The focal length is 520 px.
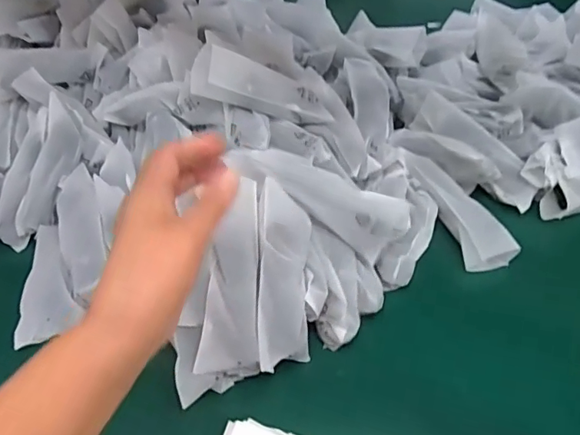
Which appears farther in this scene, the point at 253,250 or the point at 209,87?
the point at 209,87

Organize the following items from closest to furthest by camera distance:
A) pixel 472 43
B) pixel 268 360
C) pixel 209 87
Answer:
pixel 268 360
pixel 209 87
pixel 472 43

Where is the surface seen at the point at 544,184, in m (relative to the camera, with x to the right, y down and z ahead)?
(0.245, -0.031, 0.500)

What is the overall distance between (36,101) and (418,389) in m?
0.471

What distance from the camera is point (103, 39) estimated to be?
1.900 ft

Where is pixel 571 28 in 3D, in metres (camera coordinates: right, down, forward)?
(0.324, -0.217, 0.595)

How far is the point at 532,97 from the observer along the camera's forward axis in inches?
20.43

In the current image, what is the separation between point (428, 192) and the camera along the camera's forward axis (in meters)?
0.517

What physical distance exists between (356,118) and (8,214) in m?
0.371

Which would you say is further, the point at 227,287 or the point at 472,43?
the point at 472,43

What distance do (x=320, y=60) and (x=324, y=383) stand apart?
37.5cm

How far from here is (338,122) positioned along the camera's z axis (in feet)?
1.783

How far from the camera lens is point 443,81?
0.560 metres

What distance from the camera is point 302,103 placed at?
0.546m

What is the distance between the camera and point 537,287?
19.69 inches

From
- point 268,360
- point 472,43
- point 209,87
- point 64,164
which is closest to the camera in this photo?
point 268,360

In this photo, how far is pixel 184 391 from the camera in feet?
1.273

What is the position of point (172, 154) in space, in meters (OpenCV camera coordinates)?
(-0.071, -0.038, 0.314)

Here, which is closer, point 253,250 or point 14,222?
point 253,250

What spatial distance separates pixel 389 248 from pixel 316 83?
8.43 inches

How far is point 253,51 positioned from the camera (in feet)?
1.862

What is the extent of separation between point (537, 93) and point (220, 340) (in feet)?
1.277

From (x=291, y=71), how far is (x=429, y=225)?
8.83 inches
